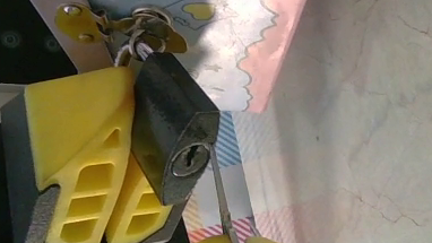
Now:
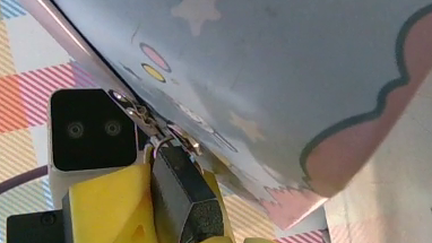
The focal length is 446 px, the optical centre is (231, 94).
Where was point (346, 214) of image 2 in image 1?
[263, 185]
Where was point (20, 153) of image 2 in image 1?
out of view
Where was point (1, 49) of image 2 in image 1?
out of view
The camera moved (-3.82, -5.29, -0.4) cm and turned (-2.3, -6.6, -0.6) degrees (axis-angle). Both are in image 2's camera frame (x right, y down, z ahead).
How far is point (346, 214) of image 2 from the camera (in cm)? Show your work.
Same point in image 1: (263, 185)
Lens distortion: small
Without the rotation = (263, 185) rotated by (2.3, 6.6, 0.6) degrees = (314, 168)
Disparity in y = 168 - 214 = -46 px
Pixels from centre = 168 - 94 = 74 px
Depth = (focal length × move down - pixels from centre × move ahead) / disparity = (446 × (-5.29) - 74 × (-0.4)) / (-46) = (-2359.34 - (-29.6)) / (-46) = -2329.74 / (-46) = 50.6 cm
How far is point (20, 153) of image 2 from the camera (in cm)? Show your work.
Same point in image 1: out of view, so can't triangulate
Depth by eye ≈ 71.1 cm
